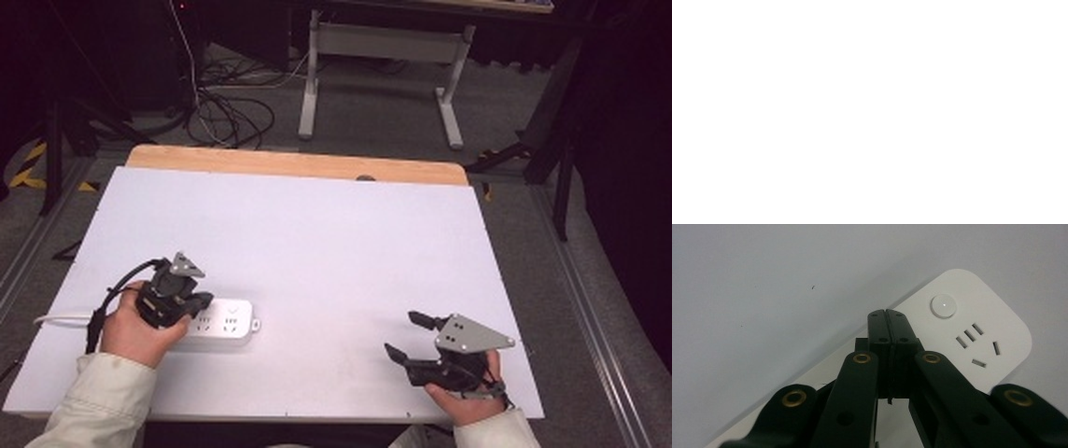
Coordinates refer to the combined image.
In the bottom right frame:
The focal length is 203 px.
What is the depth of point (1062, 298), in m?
0.152
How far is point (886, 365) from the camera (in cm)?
8.3
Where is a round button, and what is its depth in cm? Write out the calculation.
Position in the image: (943, 306)
Opposite edges: (929, 306), (956, 306)
Span in the image = 956 - 929 = 27 px
Actual span ~ 1.5 cm
Distance = focal length * actual span / span in the image = 203 * 1.5 / 27 = 11.3 cm
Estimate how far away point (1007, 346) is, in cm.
11.2
